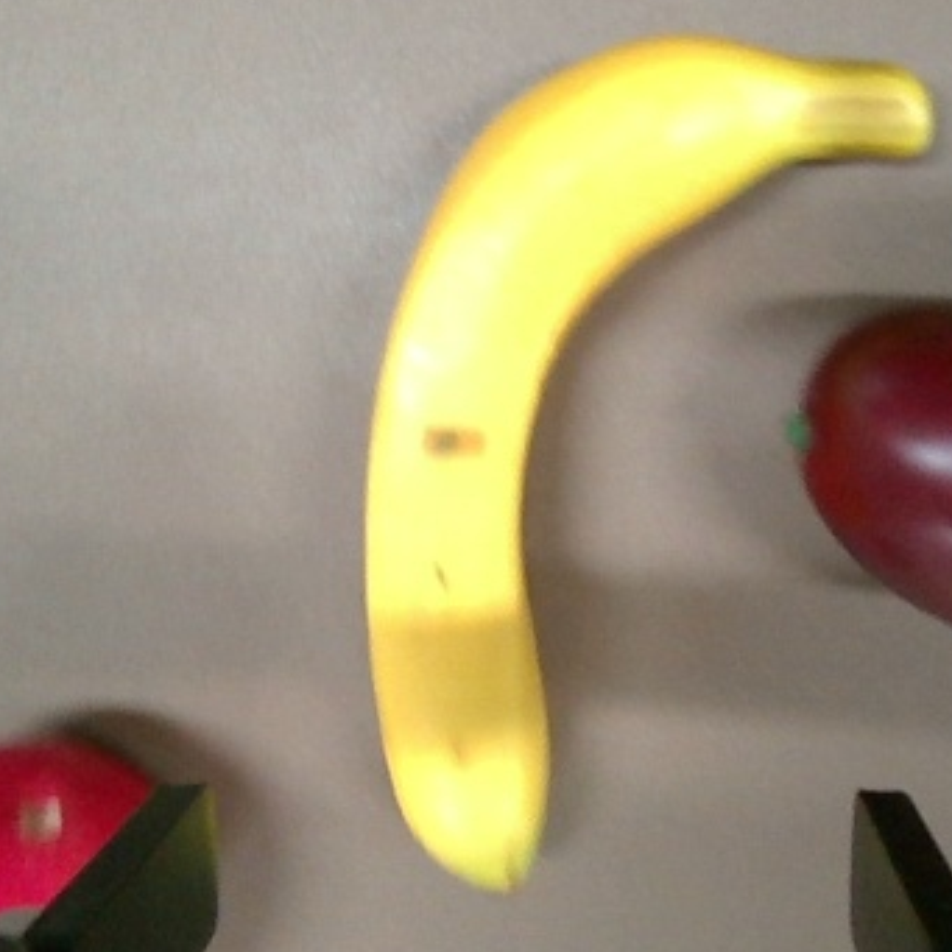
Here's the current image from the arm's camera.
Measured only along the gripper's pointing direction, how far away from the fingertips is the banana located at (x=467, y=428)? 2 inches
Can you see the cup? nope
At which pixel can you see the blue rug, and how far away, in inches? I can't see the blue rug here.
